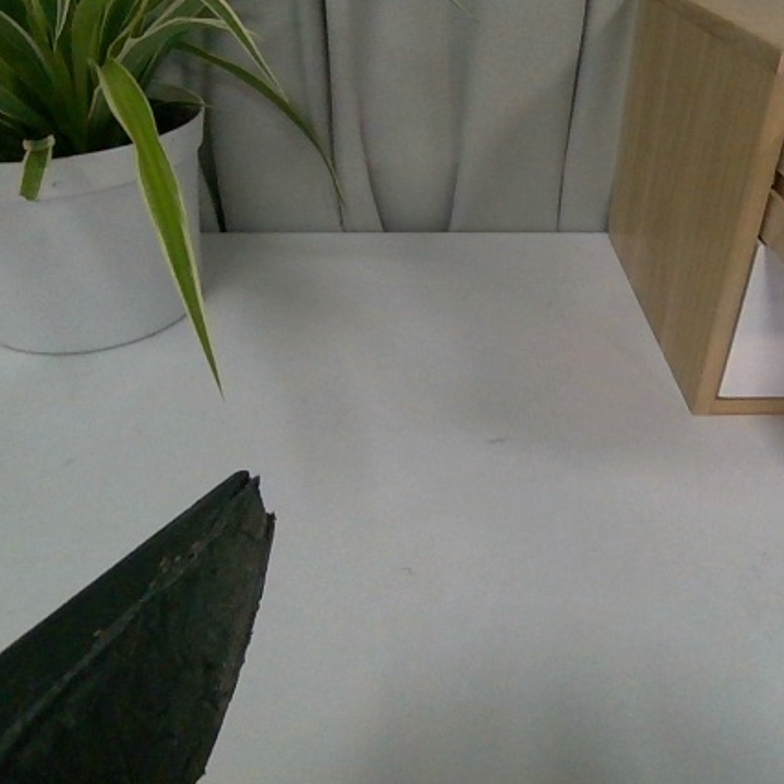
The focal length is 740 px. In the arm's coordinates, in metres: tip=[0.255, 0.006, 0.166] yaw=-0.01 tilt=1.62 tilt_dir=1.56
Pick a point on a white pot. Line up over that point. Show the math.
White pot: pixel (58, 255)
Where the gripper would land: below the picture
Error right in the picture ≈ -0.253 m
Error up in the picture ≈ 0.314 m
Picture right, in the arm's axes = (cos(yaw), sin(yaw)) = (cos(-0.01), sin(-0.01)) = (1.000, -0.010)
Picture up, in the arm's axes = (-sin(yaw), cos(yaw)) = (0.010, 1.000)
Move = error right × picture right + error up × picture up = -0.253 × (1.000, -0.010) + 0.314 × (0.010, 1.000) = (-0.250, 0.317) m
Target = tip + move = (0.255, 0.006) + (-0.250, 0.317) = (0.005, 0.323) m
Length of the move = √((-0.250)² + 0.317²) = 0.404 m
Lined up to begin with (within 0.02 m)? 0.404 ≥ 0.02, so no
